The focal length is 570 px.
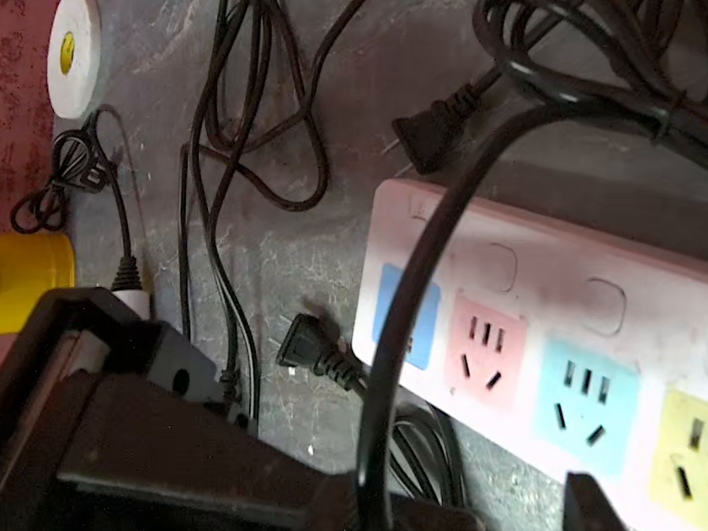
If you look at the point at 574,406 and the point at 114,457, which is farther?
the point at 574,406

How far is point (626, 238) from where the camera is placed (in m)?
0.195

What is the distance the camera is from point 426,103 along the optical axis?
0.879 feet

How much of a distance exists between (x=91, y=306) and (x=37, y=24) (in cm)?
70.5

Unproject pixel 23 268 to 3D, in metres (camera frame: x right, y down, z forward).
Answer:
(-0.299, -0.004, 0.604)

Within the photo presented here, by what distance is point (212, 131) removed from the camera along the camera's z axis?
0.412 m

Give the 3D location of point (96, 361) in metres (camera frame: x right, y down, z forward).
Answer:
(-0.058, 0.020, 0.151)

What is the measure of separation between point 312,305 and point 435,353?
124 mm

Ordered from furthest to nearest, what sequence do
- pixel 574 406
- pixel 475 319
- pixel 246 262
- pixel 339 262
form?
pixel 246 262 → pixel 339 262 → pixel 475 319 → pixel 574 406

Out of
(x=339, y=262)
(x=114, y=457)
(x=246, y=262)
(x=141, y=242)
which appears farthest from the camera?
(x=141, y=242)

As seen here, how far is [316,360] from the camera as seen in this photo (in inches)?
12.47

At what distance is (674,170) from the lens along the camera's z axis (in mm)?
179

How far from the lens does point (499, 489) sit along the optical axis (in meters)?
0.247

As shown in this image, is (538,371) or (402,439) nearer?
(538,371)

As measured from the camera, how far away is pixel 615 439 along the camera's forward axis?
174mm

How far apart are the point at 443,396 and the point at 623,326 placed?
0.082 metres

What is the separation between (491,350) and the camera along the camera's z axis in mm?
209

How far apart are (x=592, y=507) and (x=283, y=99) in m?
0.315

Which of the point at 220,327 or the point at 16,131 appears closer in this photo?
the point at 220,327

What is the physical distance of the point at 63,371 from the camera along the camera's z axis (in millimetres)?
145

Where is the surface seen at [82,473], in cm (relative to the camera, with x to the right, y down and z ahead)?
(-4.9, 3.5, 12.3)
